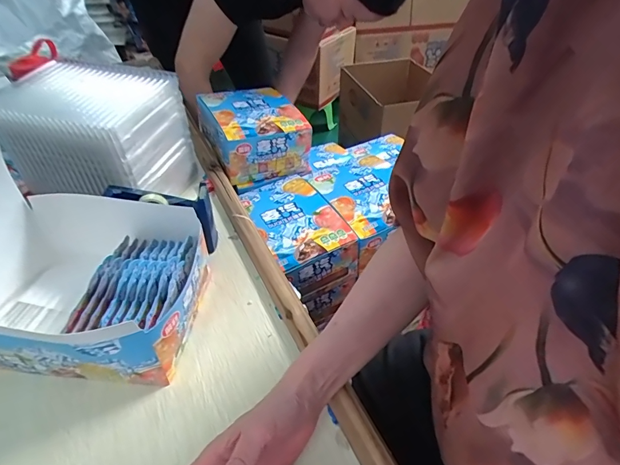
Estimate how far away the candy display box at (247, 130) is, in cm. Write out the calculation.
Edges: (199, 127), (312, 127)
Real size ≈ 20.8 cm
Apparent size = 312 - 199 = 113 px
Focal length ≈ 390 px
Distance = focal length × real size / apparent size = 390 × 20.8 / 113 = 71.8 cm
